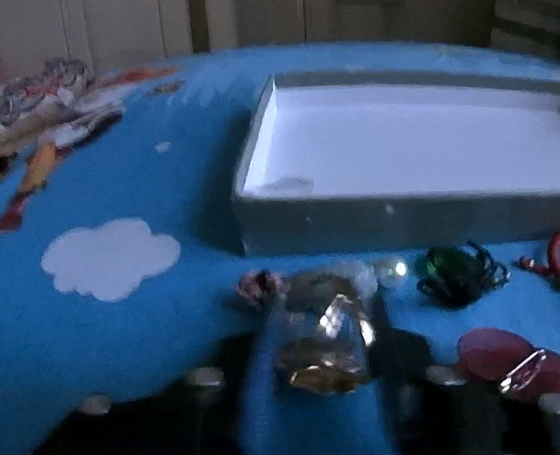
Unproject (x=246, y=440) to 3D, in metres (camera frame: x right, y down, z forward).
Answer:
(-0.008, 0.042, 0.066)

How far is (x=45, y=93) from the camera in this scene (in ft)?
2.016

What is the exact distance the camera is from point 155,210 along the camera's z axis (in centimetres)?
21.3

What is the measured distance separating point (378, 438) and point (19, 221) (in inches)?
10.24

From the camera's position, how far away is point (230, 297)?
158mm

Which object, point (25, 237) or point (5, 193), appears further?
point (5, 193)

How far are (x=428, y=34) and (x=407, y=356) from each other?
1019 millimetres

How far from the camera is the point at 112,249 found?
0.191 metres

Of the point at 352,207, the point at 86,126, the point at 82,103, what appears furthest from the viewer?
the point at 82,103

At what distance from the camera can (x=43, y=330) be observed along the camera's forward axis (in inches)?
5.89

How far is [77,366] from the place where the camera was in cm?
13.5

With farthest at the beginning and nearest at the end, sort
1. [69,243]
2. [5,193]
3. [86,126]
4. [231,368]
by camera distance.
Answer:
[86,126] > [5,193] > [69,243] > [231,368]

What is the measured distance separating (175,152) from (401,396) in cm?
23.9

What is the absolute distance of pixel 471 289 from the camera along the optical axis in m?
0.137

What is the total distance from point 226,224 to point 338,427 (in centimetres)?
11.9

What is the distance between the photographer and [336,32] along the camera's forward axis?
2.903 ft

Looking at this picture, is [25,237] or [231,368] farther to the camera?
[25,237]

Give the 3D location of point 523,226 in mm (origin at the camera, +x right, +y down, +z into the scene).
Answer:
(115, 0, 152)

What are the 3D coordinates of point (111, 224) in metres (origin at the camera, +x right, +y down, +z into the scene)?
(-0.101, -0.001, 0.207)

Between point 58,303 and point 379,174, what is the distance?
0.628 feet

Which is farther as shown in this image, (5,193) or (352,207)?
(5,193)

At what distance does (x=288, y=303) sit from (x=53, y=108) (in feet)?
2.385

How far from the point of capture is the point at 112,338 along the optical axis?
0.145 m
